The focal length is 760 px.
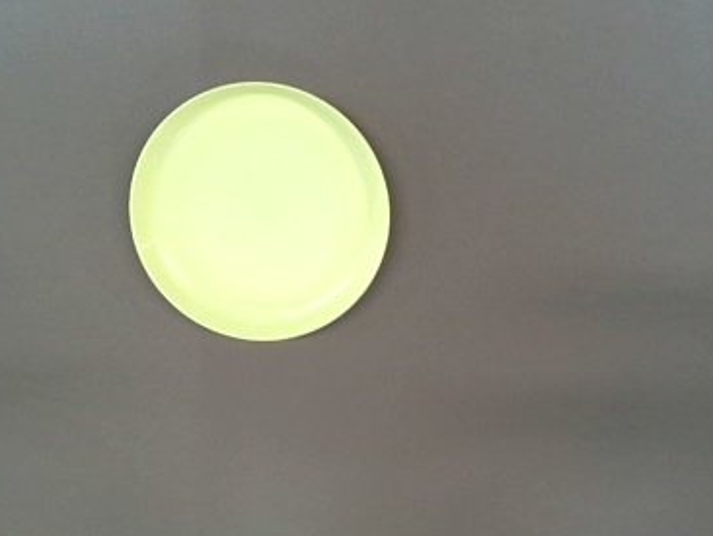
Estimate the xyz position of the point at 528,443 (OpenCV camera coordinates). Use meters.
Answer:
(0.138, 0.141, 0.596)

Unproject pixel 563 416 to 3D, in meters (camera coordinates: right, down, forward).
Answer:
(0.164, 0.117, 0.590)

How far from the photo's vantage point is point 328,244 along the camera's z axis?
557 mm

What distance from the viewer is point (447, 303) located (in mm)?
570

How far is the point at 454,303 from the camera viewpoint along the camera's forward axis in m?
0.570

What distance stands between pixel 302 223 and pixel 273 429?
16.9 centimetres

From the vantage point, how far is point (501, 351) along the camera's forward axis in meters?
0.579

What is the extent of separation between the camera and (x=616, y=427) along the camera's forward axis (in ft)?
1.941

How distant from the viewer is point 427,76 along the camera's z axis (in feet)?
1.744

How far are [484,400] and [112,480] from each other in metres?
0.310

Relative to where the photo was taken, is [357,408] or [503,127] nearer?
[503,127]

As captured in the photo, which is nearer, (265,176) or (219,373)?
(265,176)

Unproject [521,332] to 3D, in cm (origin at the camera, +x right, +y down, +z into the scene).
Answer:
(12.6, 5.0, 57.4)

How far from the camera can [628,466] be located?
0.600 m

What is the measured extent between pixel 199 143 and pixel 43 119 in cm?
11.3

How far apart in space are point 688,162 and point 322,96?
265 millimetres

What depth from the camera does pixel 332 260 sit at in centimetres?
56.0

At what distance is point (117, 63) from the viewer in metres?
0.533

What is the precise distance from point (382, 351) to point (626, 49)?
27.6cm

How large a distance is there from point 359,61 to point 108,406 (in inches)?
12.93
